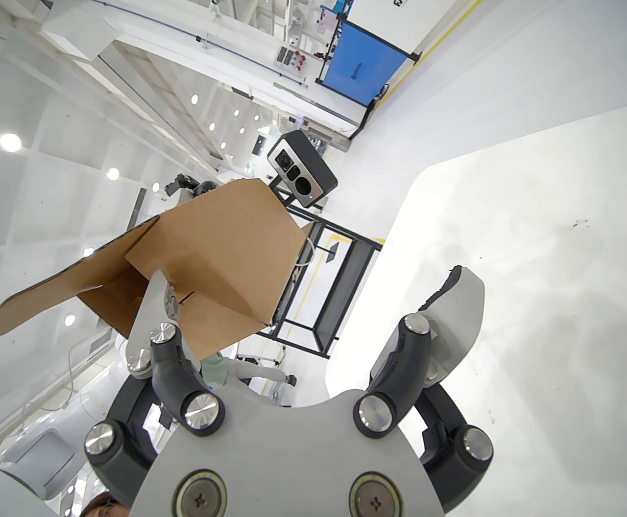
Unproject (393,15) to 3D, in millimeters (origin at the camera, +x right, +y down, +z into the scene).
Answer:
(1104, -2680, 2331)

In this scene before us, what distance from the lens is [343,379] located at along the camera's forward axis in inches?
21.57

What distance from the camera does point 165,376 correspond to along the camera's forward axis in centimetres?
6.9

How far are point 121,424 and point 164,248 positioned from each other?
0.088 metres

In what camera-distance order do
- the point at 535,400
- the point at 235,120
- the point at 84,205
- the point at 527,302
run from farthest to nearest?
1. the point at 235,120
2. the point at 84,205
3. the point at 527,302
4. the point at 535,400

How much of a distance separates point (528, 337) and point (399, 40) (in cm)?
374.2

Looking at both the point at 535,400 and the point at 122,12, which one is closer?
the point at 535,400

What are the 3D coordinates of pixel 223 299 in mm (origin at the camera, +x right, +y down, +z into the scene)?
(-44, 26, 144)

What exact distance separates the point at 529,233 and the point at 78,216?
4.789 meters

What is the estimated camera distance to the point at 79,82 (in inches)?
111.16

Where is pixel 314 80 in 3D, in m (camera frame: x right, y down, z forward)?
(0.314, -2.842, 3.621)

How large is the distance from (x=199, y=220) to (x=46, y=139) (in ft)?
13.607

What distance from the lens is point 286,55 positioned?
10.758 ft

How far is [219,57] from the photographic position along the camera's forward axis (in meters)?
2.995

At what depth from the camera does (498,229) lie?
0.297 metres

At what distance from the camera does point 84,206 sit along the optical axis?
3493mm

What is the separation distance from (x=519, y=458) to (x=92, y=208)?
491.3cm

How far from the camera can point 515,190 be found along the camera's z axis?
290 millimetres

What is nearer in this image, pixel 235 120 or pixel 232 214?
pixel 232 214

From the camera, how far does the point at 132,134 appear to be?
150.97 inches

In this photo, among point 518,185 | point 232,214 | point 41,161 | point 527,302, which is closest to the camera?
point 232,214

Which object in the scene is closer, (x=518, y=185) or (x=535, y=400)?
(x=535, y=400)

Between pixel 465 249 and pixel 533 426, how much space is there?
9.03 inches
